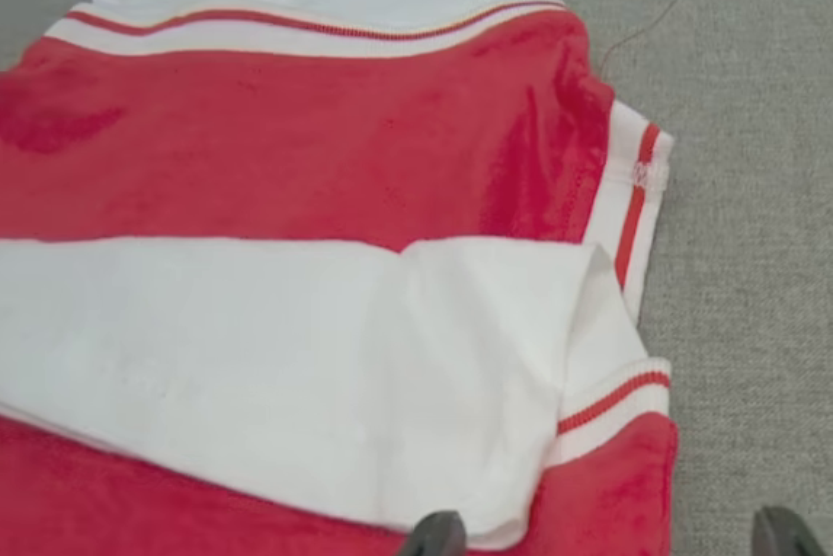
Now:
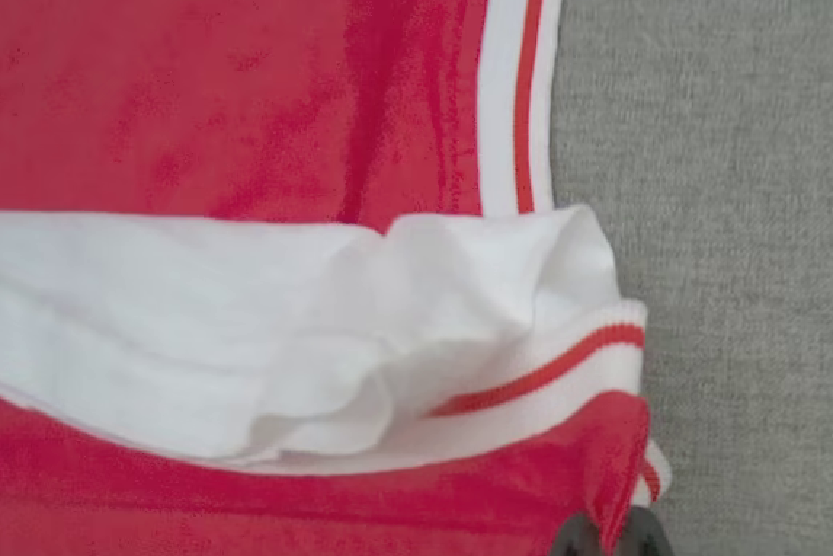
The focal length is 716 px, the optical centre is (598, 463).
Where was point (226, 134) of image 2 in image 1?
out of view
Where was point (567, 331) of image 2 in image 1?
moved
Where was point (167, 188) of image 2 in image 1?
out of view
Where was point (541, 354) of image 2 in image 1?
moved
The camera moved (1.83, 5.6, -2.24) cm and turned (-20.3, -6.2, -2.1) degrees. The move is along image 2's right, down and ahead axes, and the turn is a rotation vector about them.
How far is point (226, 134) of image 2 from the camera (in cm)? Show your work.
Match in image 1: out of view, so can't triangulate
Depth ≈ 16.0 cm
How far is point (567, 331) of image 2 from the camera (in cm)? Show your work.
Match in image 1: it moved, so can't triangulate
Depth ≈ 13.3 cm
